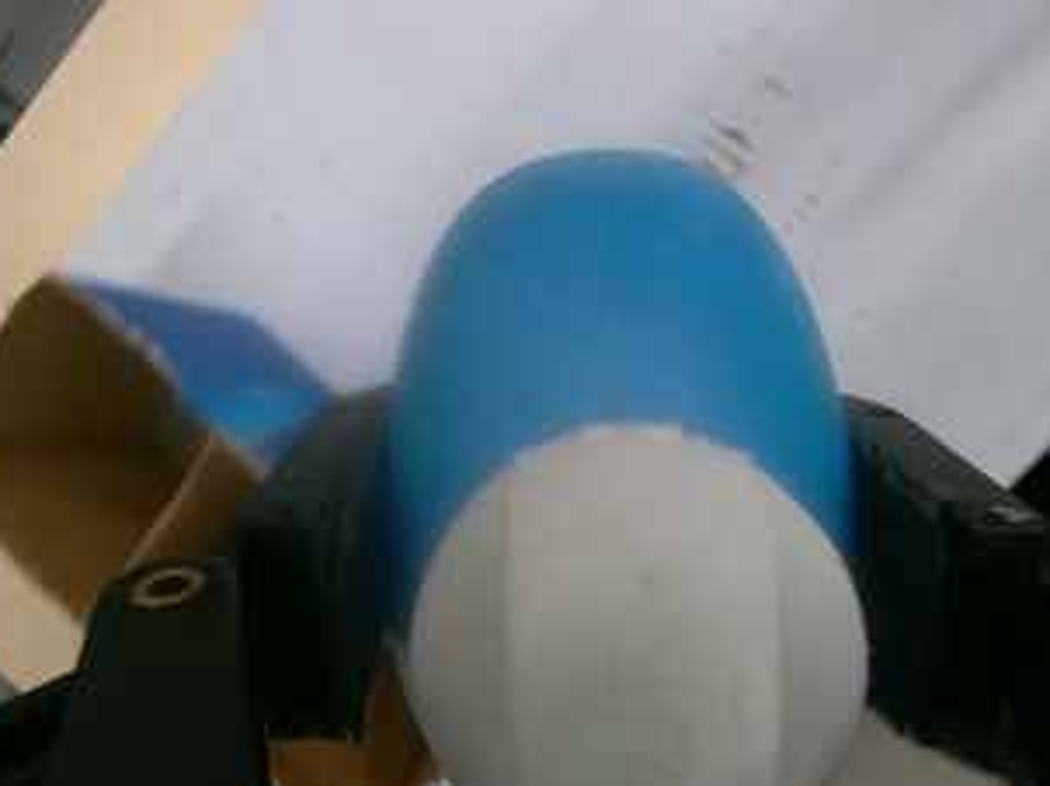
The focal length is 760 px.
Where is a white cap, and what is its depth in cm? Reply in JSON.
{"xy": [637, 676], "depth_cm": 5.9}
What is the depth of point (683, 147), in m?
0.419
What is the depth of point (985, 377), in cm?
40.8
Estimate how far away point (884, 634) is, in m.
0.084
